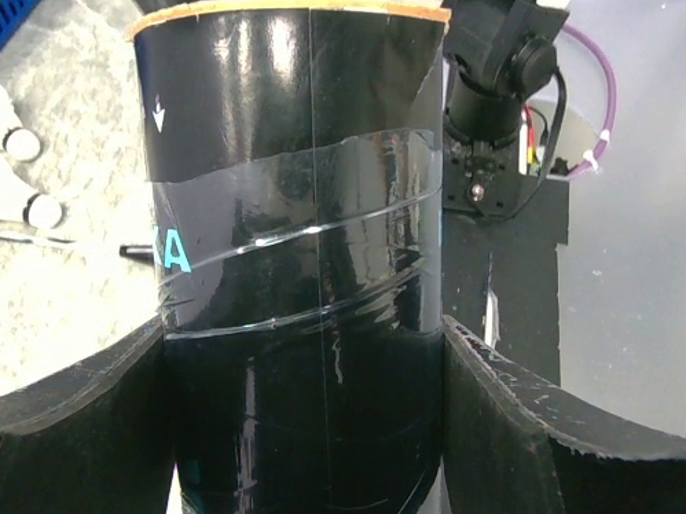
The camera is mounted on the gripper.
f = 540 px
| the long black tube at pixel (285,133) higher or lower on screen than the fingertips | Higher. |
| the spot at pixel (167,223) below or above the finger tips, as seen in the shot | Above. |
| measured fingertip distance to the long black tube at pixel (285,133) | 7.1 centimetres. |
